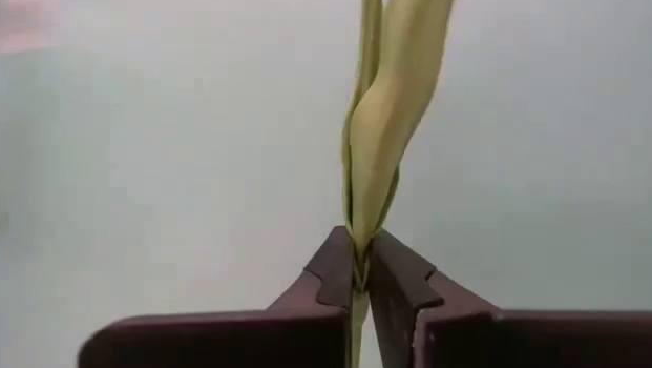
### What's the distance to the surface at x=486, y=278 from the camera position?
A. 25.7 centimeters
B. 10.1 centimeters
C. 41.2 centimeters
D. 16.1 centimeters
D

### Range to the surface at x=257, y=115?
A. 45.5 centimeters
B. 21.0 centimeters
B

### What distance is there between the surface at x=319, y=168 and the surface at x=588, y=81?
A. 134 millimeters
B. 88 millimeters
A

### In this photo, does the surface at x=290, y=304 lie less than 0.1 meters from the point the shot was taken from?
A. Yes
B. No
A

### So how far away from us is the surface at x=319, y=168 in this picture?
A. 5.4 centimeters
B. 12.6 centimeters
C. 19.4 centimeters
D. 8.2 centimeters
C

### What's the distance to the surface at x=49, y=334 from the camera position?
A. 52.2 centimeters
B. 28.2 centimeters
B

